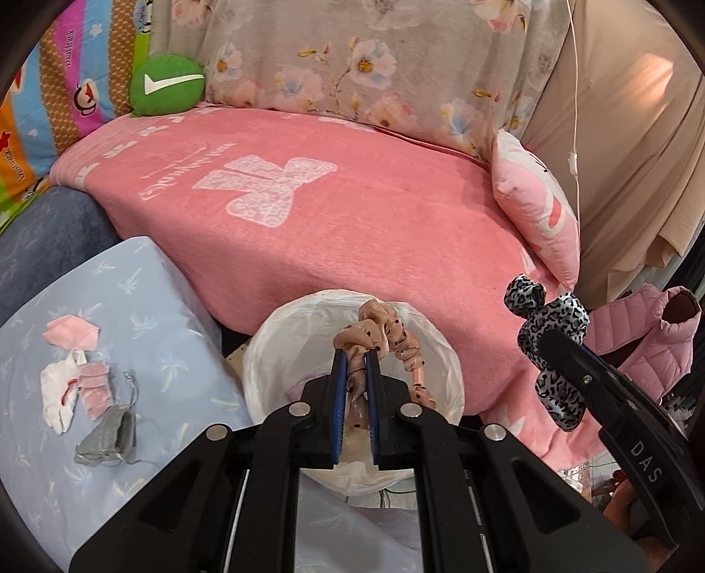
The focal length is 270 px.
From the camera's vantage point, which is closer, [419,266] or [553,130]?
[419,266]

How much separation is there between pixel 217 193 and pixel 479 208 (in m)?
0.55

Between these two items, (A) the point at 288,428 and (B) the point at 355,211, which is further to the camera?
(B) the point at 355,211

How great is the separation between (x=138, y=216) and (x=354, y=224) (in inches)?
17.04

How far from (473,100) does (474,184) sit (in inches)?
11.92

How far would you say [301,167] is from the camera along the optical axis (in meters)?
0.53

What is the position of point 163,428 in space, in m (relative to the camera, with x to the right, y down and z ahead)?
(-0.209, 0.150, 0.205)

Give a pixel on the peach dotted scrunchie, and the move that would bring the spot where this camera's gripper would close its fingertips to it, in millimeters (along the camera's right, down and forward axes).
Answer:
(384,329), offset (13, -14, 5)

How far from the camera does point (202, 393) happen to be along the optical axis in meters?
0.25

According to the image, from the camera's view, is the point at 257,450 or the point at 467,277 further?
the point at 467,277

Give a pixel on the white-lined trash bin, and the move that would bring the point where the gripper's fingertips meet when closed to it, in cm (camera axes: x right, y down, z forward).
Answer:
[445, 375], offset (11.1, 7.5, 18.8)

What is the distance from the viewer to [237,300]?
0.44 metres

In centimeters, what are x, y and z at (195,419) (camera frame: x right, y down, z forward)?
(-17.3, 13.9, 22.5)

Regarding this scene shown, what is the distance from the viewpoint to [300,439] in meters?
0.07

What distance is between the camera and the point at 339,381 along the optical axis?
0.09 m

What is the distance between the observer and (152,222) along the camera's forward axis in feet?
1.26

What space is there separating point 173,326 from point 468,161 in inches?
36.09

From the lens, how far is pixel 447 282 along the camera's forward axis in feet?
1.29

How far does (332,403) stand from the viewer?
8.2 cm

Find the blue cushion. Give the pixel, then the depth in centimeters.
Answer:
(146, 309), 28.9 centimeters
